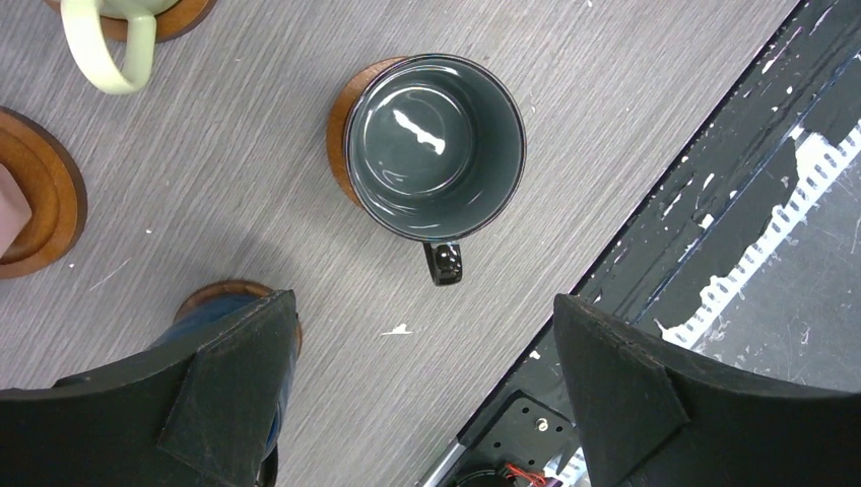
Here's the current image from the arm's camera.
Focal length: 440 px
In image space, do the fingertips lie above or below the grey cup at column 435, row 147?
below
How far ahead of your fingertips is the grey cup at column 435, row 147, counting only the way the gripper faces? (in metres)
0.162
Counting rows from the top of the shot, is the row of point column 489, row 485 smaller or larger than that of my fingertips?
larger
